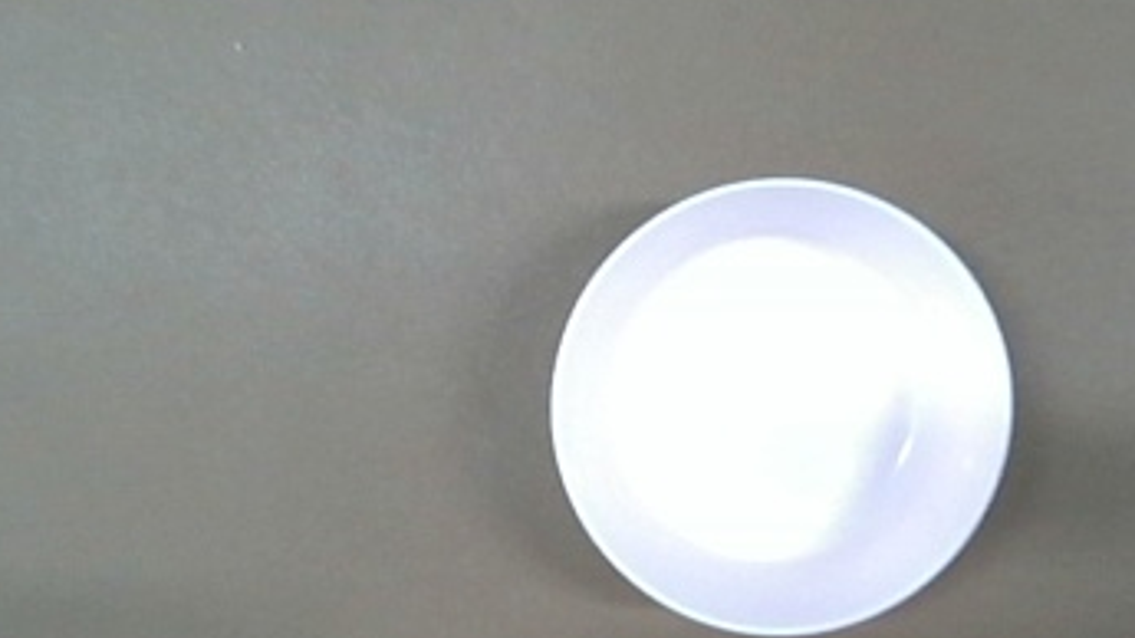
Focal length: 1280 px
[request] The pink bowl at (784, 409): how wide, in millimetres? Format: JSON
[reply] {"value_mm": 126}
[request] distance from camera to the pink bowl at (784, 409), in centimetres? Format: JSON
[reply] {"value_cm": 37.7}
